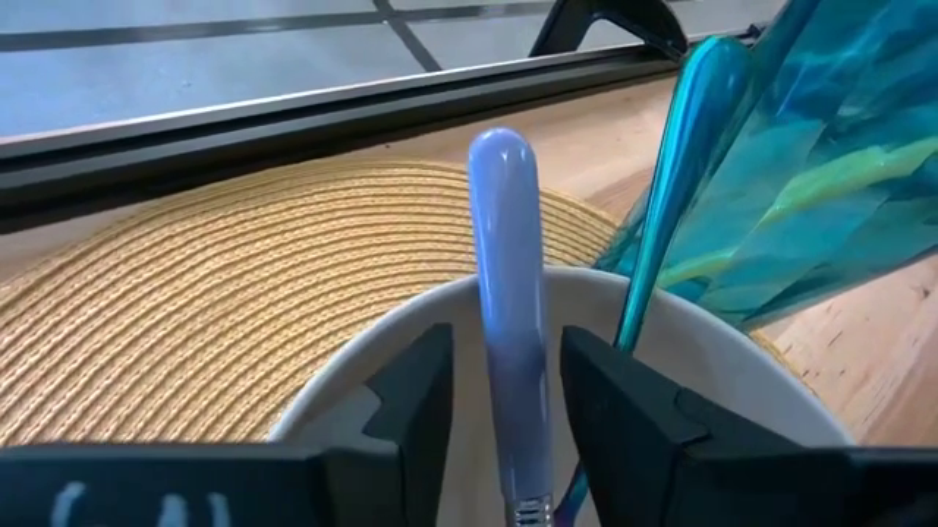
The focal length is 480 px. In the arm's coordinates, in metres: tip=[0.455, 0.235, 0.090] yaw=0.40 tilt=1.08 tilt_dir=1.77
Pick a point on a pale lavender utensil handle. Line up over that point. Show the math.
Pale lavender utensil handle: pixel (504, 278)
Where the gripper would land: (516, 351)
Error right in the image ≈ -0.011 m
Error up in the image ≈ 0.003 m
Image right, in the arm's axes = (cos(yaw), sin(yaw)) = (cos(0.40), sin(0.40)) = (0.921, 0.389)
Image up, in the arm's axes = (-sin(yaw), cos(yaw)) = (-0.389, 0.921)
Move = error right * image right + error up * image up = -0.011 * (0.921, 0.389) + 0.003 * (-0.389, 0.921) = (-0.011, -0.002) m
Target = tip + move = (0.455, 0.235) + (-0.011, -0.002) = (0.444, 0.233) m
Length of the move = sqrt((-0.011)^2 + (-0.002)^2) = 0.011 m
Lined up before moving (within 0.02 m)? 0.011 < 0.02, so yes
